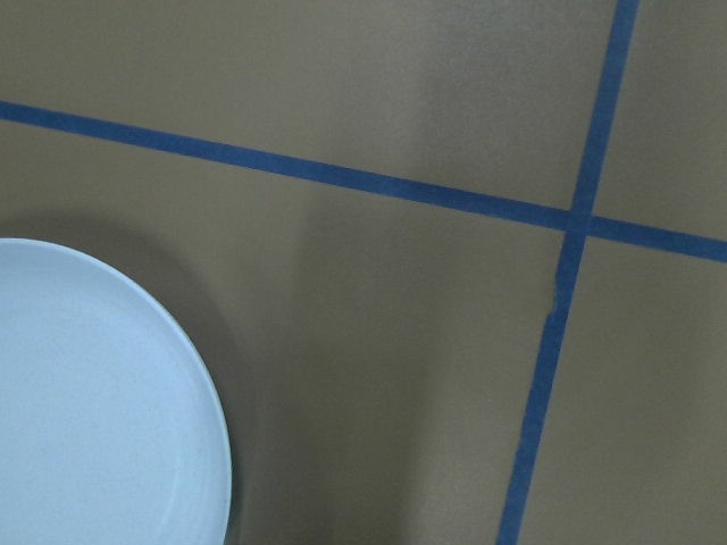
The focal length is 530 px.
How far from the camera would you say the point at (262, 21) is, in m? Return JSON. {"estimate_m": 0.271}
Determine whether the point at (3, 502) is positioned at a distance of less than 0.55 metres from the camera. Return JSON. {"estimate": true}
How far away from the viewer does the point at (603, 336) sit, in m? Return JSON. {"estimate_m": 0.254}
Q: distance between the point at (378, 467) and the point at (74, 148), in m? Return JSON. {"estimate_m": 0.234}
